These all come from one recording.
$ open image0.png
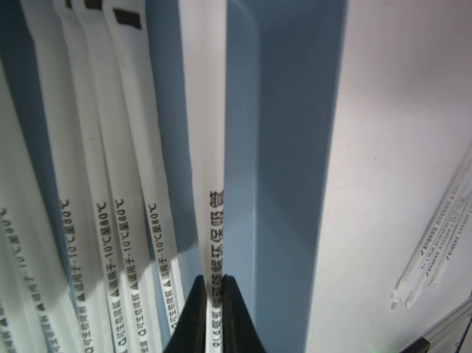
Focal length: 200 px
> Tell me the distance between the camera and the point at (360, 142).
149 millimetres
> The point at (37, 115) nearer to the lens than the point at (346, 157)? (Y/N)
Y
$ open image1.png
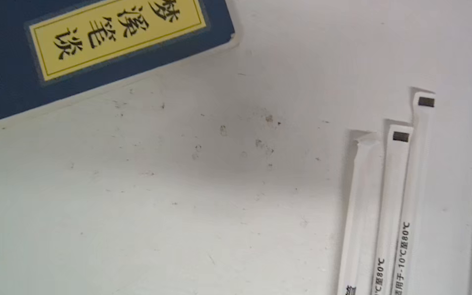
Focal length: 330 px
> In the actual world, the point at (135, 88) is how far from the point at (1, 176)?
88 millimetres
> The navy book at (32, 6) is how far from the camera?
198 millimetres
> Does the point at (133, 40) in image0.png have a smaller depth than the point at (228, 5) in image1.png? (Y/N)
Y
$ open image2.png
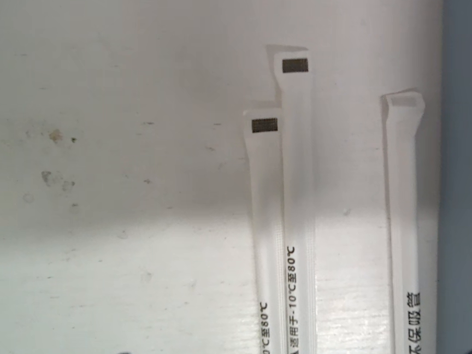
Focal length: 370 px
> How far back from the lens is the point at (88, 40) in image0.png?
63 millimetres
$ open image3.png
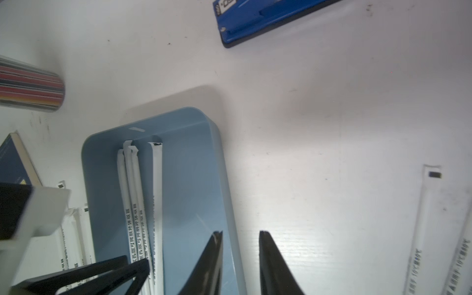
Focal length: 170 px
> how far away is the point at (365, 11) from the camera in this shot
165 millimetres
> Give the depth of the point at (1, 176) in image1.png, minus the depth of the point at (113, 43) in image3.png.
-40 millimetres
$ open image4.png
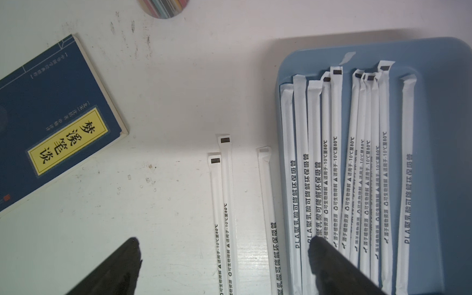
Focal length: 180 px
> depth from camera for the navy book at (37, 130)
199 millimetres
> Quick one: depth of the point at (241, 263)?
209 millimetres
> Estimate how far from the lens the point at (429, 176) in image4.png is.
210 millimetres
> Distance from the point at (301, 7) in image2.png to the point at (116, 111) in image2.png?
80 millimetres
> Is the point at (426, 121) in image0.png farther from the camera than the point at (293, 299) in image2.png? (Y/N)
Y
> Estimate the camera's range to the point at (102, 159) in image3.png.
233 millimetres
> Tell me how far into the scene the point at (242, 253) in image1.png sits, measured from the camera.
190 millimetres
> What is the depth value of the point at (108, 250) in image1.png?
197 millimetres
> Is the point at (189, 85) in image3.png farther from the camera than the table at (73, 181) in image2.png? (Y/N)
Y
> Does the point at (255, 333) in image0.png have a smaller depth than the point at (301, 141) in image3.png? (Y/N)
Y
